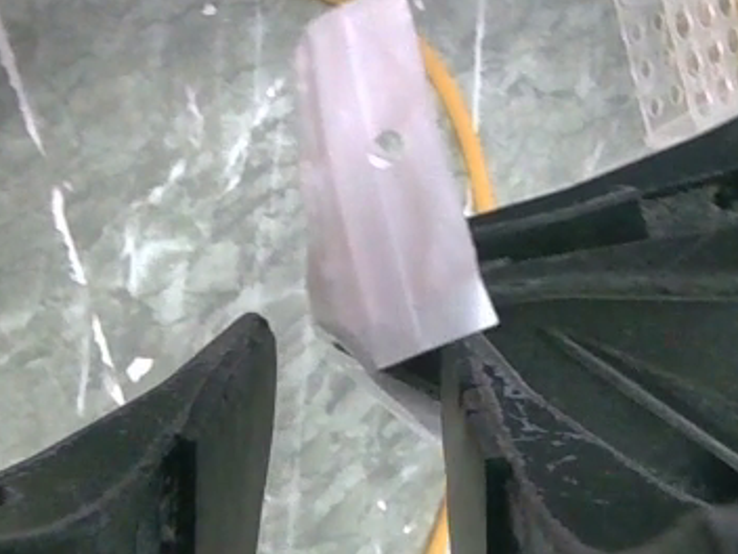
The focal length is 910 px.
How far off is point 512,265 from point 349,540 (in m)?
0.232

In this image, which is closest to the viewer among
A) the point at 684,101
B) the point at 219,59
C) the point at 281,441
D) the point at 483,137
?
the point at 219,59

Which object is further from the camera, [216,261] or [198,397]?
[216,261]

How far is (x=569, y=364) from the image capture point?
14.4 cm

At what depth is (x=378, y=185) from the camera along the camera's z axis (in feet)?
0.440

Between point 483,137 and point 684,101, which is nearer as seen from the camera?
point 483,137

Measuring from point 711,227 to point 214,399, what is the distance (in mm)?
83

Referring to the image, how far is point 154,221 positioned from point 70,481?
8.74 inches

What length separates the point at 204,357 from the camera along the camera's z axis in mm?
123

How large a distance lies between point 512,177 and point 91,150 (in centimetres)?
18.6

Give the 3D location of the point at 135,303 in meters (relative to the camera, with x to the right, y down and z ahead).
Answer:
(-0.075, 0.008, 0.296)

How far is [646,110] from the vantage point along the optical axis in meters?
0.443

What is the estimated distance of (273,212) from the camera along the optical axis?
1.064ft

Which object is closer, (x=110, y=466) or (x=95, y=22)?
(x=110, y=466)

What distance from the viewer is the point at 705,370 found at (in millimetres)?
140

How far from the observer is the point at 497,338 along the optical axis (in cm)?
14.5

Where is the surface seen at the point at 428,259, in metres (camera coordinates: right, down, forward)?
(0.009, -0.003, 0.132)

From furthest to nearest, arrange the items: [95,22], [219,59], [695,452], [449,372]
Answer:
[219,59], [95,22], [695,452], [449,372]

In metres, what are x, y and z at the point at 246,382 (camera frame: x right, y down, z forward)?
(-0.016, 0.014, 0.120)

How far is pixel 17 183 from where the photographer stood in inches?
10.68

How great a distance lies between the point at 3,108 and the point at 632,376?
206 millimetres

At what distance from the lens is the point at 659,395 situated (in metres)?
0.142

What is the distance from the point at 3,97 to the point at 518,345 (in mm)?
191
